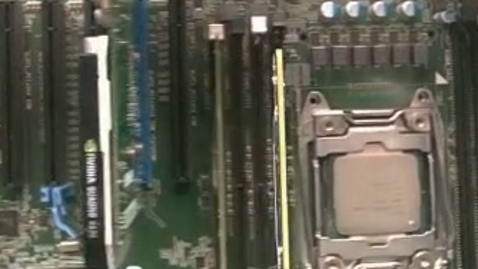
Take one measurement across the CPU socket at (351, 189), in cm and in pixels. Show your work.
Physical size ≈ 7.5 cm
Edges: (299, 189), (447, 189)
Size in pixels = 447 - 299 = 148 px
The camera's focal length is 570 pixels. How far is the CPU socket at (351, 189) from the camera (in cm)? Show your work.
Depth = focal length · physical size / size in pixels = 570 · 7.5 / 148 = 28.9 cm
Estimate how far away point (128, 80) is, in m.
0.272
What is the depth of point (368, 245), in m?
0.280
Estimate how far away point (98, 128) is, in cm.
21.2
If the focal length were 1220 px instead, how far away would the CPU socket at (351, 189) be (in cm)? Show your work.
Depth = focal length · physical size / size in pixels = 1220 · 7.5 / 148 = 61.8 cm
